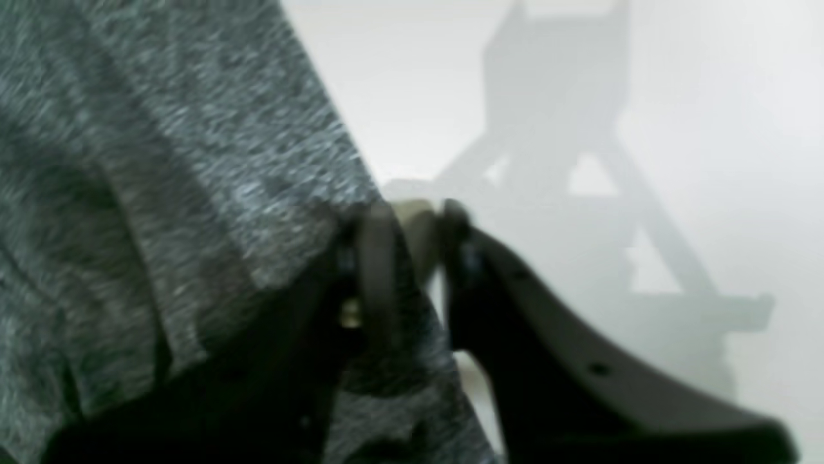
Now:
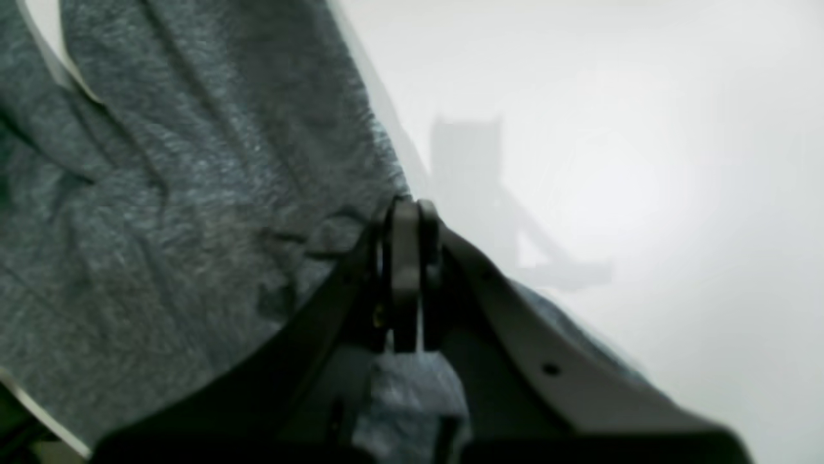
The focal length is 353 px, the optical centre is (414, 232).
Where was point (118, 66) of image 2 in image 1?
out of view
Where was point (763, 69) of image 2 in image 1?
out of view
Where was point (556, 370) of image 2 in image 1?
on the gripper
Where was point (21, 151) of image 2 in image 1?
out of view
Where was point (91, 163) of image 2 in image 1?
out of view
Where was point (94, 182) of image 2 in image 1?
out of view
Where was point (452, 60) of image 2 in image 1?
out of view
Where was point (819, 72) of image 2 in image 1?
out of view
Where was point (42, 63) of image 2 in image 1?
out of view
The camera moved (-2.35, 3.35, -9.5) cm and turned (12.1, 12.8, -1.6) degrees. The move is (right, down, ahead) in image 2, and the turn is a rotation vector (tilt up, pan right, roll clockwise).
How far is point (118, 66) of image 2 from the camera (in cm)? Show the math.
In image 1: out of view, so can't triangulate
Estimated depth ≈ 15.4 cm
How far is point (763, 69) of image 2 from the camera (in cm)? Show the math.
In image 1: out of view, so can't triangulate
Estimated depth ≈ 20.5 cm
